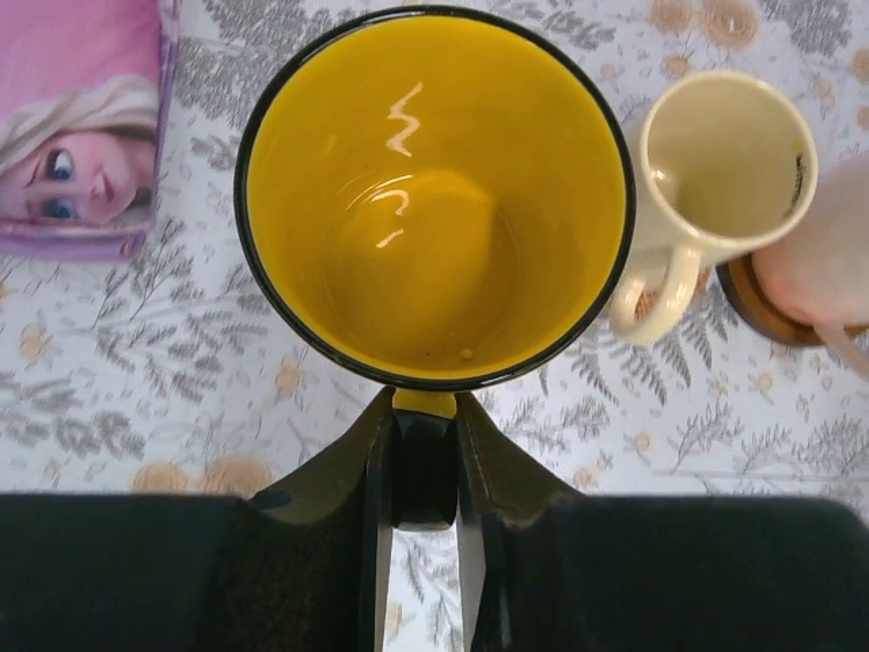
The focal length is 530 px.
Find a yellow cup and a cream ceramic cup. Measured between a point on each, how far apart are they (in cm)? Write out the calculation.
Yellow cup: at (436, 182), depth ≈ 17.2 cm
Cream ceramic cup: at (723, 148), depth ≈ 26.1 cm
Offset across the image ≈ 14.9 cm
Depth offset = 26.1 − 17.2 = 8.9 cm
Total distance = √(offset across the image² + depth offset²) = √(14.9² + 8.9²) = 17.4 cm
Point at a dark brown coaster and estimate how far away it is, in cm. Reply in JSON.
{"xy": [740, 285], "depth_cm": 31.3}
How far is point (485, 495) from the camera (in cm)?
7.6
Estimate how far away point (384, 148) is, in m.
0.157
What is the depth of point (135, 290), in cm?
29.1
